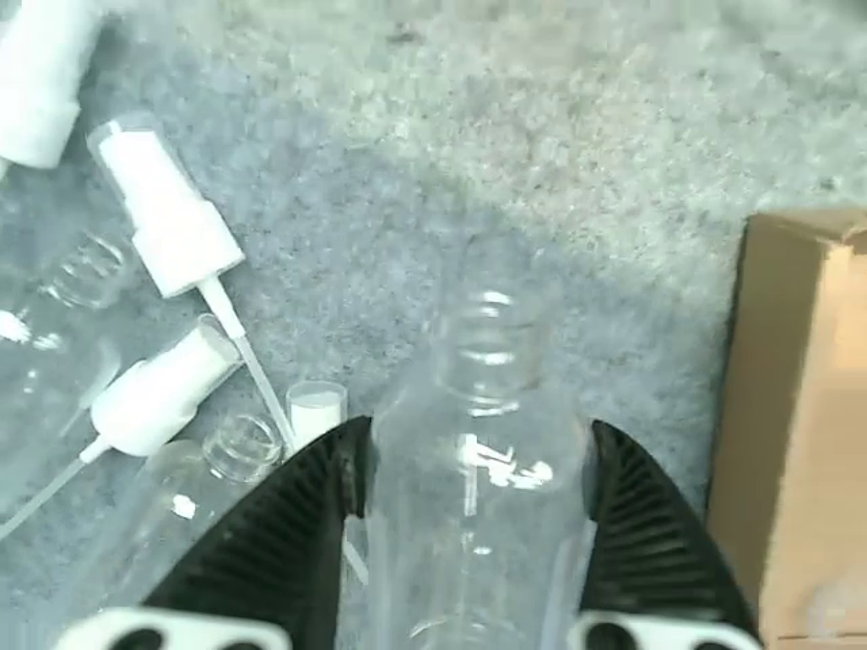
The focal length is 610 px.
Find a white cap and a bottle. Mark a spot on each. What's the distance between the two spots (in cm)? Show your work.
White cap: pixel (155, 398), depth ≈ 16.8 cm
Bottle: pixel (58, 359), depth ≈ 15.1 cm
Difference in the image plane ≈ 2.0 cm
Depth difference = 16.8 - 15.1 = 1.7 cm
Distance = sqrt(difference in the image plane^2 + depth difference^2) = sqrt(2.0^2 + 1.7^2) = 2.6 cm
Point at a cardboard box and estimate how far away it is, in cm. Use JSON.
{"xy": [787, 517], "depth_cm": 15.2}
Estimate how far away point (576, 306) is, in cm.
17.6
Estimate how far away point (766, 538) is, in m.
0.159
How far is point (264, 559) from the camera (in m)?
0.087
